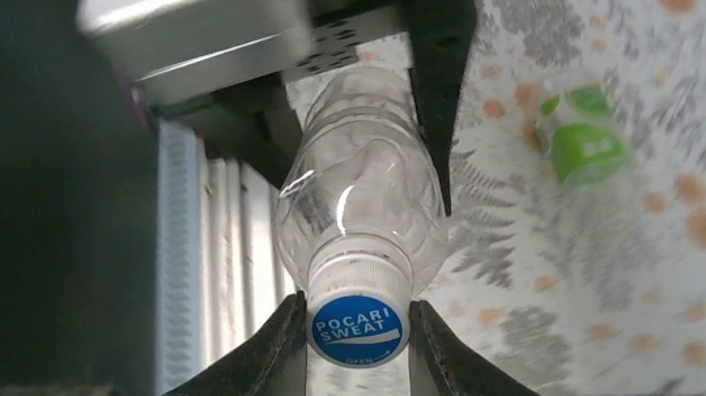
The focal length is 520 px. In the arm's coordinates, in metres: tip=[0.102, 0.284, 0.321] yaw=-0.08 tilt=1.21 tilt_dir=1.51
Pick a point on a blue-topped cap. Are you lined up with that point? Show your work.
Blue-topped cap: pixel (358, 327)
Where the gripper would land if it went straight down: (361, 308)
Error right in the picture ≈ 0.002 m
Error up in the picture ≈ -0.011 m
Picture right, in the arm's axes = (cos(yaw), sin(yaw)) = (cos(-0.08), sin(-0.08)) = (0.997, -0.080)
Picture up, in the arm's axes = (-sin(yaw), cos(yaw)) = (0.080, 0.997)
Move = error right × picture right + error up × picture up = 0.002 × (0.997, -0.080) + (-0.011) × (0.080, 0.997) = (0.001, -0.011) m
Goal = tip + move = (0.102, 0.284) + (0.001, -0.011) = (0.103, 0.273) m
Distance to move = √(0.001² + (-0.011)²) = 0.011 m
Lined up (within 0.02 m)? 0.011 < 0.02, so yes
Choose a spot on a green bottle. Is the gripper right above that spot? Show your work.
Green bottle: pixel (579, 136)
Where the gripper would land if it went straight down: (361, 308)
Error right in the picture ≈ 0.169 m
Error up in the picture ≈ 0.203 m
Picture right, in the arm's axes = (cos(yaw), sin(yaw)) = (cos(-0.08), sin(-0.08)) = (0.997, -0.080)
Picture up, in the arm's axes = (-sin(yaw), cos(yaw)) = (0.080, 0.997)
Move = error right × picture right + error up × picture up = 0.169 × (0.997, -0.080) + 0.203 × (0.080, 0.997) = (0.185, 0.189) m
Goal = tip + move = (0.102, 0.284) + (0.185, 0.189) = (0.287, 0.473) m
Distance to move = √(0.185² + 0.189²) = 0.264 m
Lined up (within 0.02 m)? 0.264 ≥ 0.02, so no
